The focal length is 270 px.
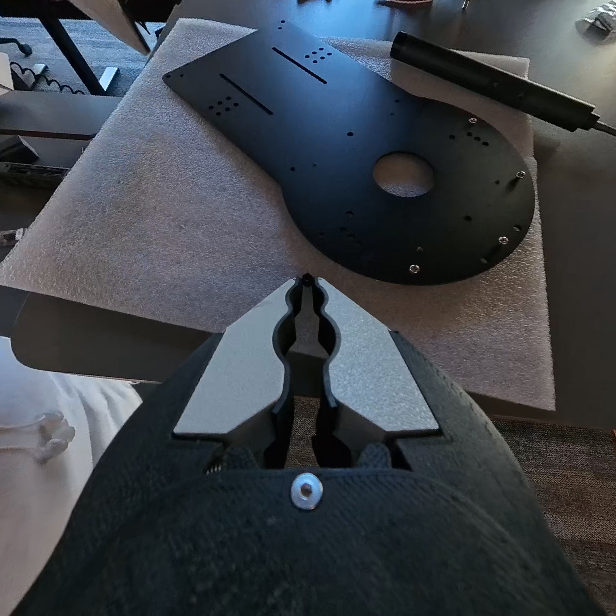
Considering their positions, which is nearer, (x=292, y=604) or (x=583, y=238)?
(x=292, y=604)

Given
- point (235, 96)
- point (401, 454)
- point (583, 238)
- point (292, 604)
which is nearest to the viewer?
point (292, 604)

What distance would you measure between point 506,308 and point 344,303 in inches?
4.08

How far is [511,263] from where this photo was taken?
0.16m

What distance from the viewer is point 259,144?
0.617 feet

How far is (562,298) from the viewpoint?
153 millimetres

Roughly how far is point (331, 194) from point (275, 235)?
44mm

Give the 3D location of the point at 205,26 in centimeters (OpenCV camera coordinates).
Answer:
(-9.4, -26.0, 24.6)

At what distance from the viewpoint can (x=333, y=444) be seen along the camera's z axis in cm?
13.6

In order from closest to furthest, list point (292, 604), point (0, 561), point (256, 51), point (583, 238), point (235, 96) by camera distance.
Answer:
1. point (292, 604)
2. point (0, 561)
3. point (583, 238)
4. point (235, 96)
5. point (256, 51)

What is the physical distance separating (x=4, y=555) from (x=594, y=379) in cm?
31.0

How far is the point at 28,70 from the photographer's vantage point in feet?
6.09

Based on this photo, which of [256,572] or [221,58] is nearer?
[256,572]

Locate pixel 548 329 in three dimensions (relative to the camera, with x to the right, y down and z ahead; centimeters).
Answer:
(13.1, 1.2, 14.5)

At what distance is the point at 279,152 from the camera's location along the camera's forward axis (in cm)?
18.5

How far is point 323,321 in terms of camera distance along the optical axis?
0.10 meters

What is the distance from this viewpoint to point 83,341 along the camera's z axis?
0.15 metres

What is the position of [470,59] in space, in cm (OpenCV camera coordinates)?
(12.3, -18.8, 20.0)

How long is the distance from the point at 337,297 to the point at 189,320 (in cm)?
8.6

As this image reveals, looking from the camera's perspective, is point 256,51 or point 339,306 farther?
point 256,51

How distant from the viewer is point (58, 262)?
163mm

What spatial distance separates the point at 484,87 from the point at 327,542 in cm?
28.9

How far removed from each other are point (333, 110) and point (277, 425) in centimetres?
22.0
